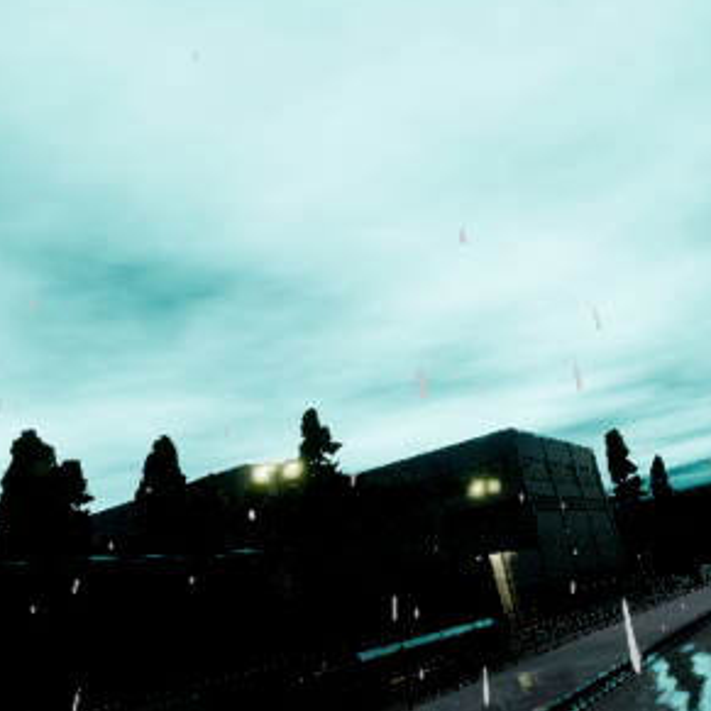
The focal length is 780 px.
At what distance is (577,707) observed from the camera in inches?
748

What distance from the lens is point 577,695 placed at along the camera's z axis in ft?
65.6

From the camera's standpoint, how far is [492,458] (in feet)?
221

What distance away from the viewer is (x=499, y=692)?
23139 mm

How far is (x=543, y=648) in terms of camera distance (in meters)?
35.4
